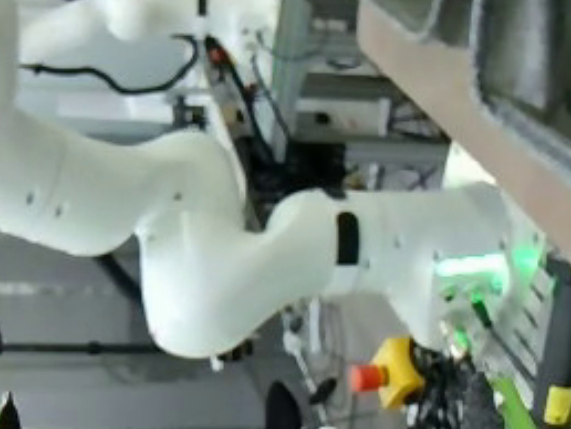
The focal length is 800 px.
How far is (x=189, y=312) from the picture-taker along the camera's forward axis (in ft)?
2.519

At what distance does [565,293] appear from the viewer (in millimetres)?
720

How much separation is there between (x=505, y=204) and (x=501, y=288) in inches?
3.65

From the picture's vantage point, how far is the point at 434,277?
856 mm

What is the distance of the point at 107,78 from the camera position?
2.069 m

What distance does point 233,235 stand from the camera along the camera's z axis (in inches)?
31.06

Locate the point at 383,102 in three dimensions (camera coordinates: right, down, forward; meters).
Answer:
(0.308, -0.343, 2.484)

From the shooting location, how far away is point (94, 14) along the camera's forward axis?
183.4cm

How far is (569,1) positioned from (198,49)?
1.693 meters

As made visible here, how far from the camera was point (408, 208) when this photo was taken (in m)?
0.867

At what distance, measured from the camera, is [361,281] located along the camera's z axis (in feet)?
2.816

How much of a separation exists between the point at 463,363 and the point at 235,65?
4.410 feet

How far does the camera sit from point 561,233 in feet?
1.790

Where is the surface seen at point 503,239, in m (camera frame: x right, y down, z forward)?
(0.237, 0.028, 0.859)

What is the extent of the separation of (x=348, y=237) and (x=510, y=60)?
372 millimetres

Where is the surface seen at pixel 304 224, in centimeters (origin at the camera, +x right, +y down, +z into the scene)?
(1.9, 1.0, 82.3)
